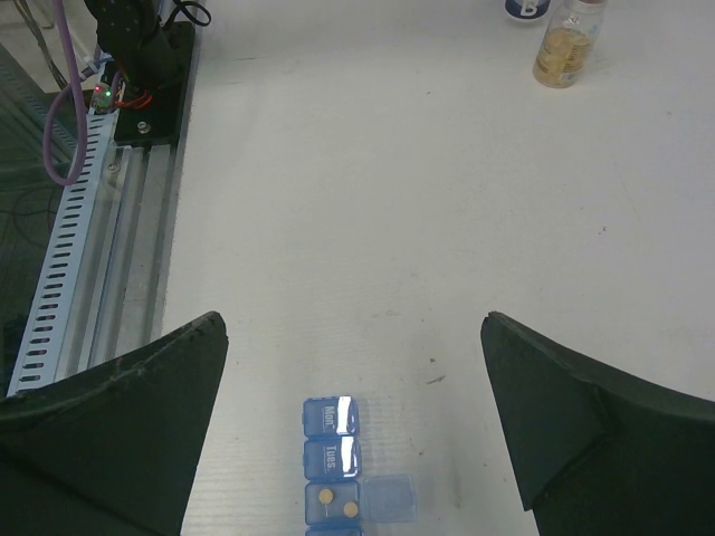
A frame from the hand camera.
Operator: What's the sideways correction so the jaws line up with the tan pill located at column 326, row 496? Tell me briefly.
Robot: Approximately 0.021 metres left.
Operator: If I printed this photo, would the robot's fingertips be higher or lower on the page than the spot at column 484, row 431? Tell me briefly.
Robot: The robot's fingertips are higher in the photo.
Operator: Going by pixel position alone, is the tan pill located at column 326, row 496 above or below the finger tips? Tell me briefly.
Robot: In the camera image, the tan pill located at column 326, row 496 is below the finger tips.
